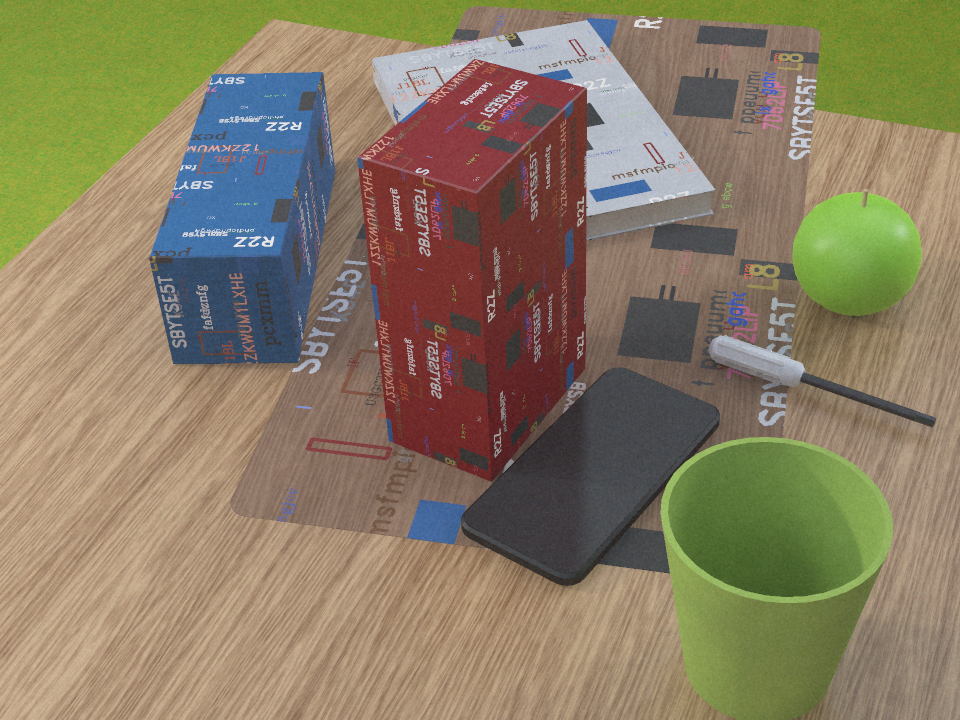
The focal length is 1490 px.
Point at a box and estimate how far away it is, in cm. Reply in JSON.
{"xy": [479, 262], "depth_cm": 66.0}
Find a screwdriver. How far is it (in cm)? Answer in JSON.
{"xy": [796, 375], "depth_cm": 78.4}
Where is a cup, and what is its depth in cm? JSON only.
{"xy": [770, 547], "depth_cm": 65.7}
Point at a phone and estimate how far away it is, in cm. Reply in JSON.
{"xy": [590, 475], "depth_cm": 73.7}
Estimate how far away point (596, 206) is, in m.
0.899
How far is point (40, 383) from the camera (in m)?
0.822
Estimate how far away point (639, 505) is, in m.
0.721
